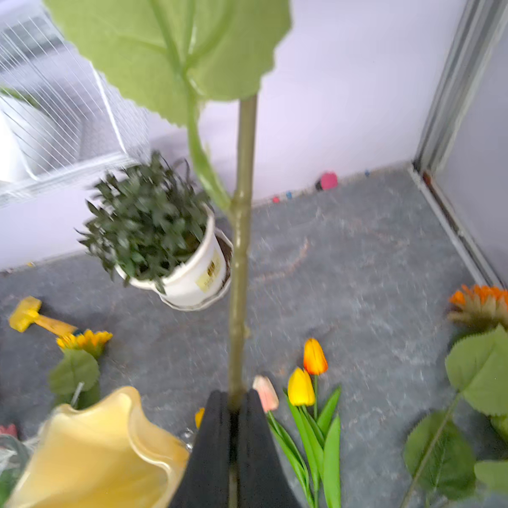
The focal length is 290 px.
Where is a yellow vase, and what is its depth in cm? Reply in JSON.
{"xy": [106, 459], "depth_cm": 28.5}
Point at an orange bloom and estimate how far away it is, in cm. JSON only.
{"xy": [316, 364], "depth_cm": 40.0}
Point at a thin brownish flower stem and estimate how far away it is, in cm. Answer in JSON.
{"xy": [448, 413], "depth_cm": 34.7}
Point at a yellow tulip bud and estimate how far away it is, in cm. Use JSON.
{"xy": [301, 390], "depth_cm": 38.8}
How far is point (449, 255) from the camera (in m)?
0.456
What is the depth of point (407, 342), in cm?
41.3
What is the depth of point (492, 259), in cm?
45.4
